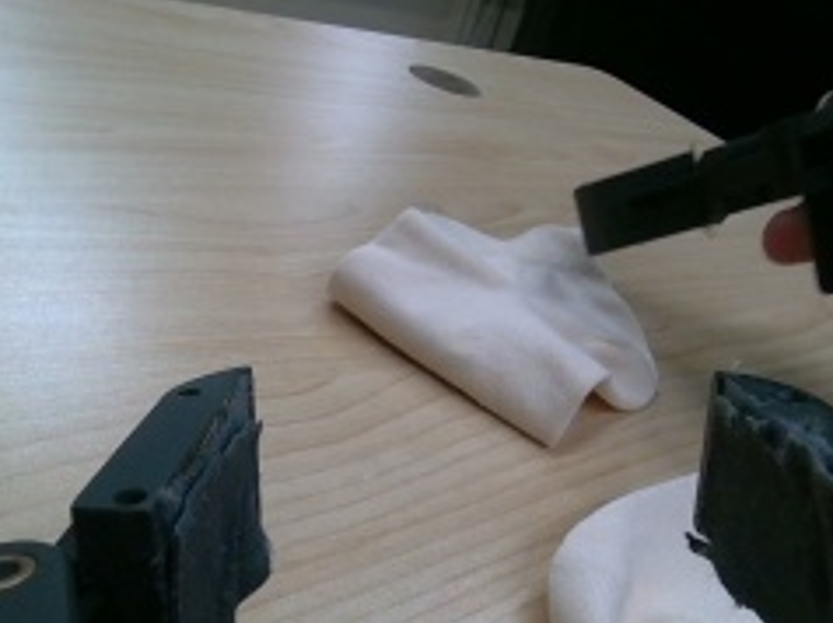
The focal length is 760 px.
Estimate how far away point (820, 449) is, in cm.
8.0
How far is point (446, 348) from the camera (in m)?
0.217
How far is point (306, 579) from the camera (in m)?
0.151
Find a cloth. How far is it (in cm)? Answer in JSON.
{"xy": [502, 309], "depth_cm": 23.1}
